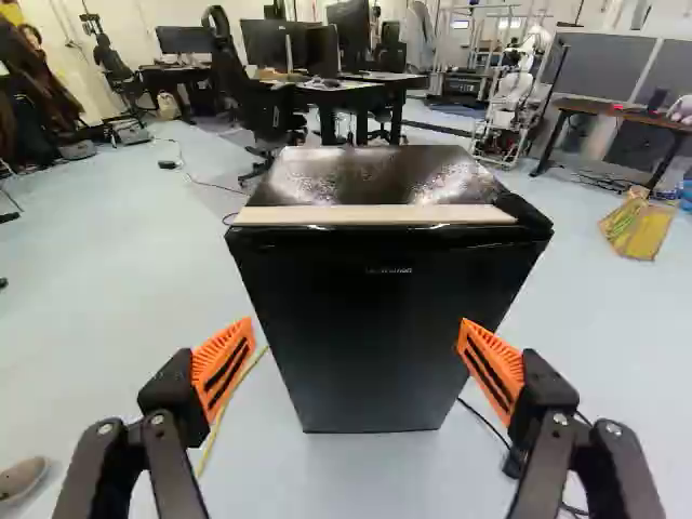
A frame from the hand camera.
the spot at column 603, row 68 range from camera: 2.2 meters
sensor-to-pale blue floor at pixel column 98, row 281 distance: 1.5 meters
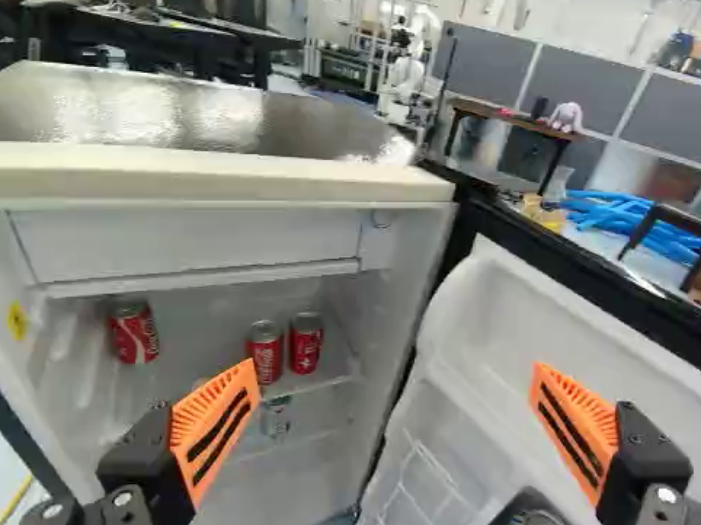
the spot at column 451, row 182 range from camera: 0.4 meters
sensor-to-open mini fridge at pixel column 185, row 173 distance: 0.3 meters
